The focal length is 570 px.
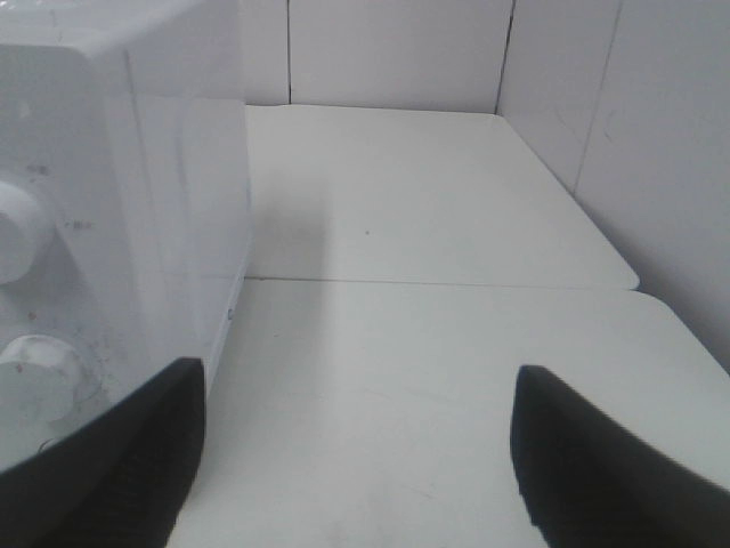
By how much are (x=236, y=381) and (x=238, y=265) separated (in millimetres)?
102

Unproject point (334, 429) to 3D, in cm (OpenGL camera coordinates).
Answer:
(-2.0, -11.5, -37.3)

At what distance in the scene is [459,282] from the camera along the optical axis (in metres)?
0.541

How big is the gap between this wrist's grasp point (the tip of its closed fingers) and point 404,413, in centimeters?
28.0

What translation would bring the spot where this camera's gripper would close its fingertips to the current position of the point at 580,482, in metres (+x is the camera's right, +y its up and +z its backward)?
(0.035, -0.006, 0.026)

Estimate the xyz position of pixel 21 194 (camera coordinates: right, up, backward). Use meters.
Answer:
(-0.130, 0.022, -0.218)

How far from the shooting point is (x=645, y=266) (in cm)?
59.2

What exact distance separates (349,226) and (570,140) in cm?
32.2

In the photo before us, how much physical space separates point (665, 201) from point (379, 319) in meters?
0.307

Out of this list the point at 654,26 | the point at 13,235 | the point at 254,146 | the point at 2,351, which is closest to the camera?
the point at 13,235

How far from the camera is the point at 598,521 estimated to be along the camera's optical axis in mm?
88

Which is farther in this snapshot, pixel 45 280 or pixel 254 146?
pixel 254 146

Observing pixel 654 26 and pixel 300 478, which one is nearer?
pixel 300 478

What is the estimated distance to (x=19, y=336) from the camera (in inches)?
9.78

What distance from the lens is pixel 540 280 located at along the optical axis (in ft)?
1.809

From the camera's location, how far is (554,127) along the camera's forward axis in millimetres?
786

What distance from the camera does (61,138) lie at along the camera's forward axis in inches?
8.26

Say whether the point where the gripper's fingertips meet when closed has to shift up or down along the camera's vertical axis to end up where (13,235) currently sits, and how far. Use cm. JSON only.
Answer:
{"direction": "up", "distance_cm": 3.8}

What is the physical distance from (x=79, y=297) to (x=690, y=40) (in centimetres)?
53.5

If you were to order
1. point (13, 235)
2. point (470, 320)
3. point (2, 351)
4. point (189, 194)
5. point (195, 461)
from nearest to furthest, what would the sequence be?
point (195, 461)
point (13, 235)
point (2, 351)
point (189, 194)
point (470, 320)

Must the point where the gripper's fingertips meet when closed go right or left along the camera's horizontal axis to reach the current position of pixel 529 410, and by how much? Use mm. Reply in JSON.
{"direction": "right", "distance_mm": 32}

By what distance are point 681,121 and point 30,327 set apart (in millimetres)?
541

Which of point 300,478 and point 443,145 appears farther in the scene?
point 443,145

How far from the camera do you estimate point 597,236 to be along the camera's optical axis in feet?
2.073

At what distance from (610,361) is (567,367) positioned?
0.125 ft

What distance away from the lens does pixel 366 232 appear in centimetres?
62.2

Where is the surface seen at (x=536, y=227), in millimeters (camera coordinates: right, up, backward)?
(194, 29, -650)
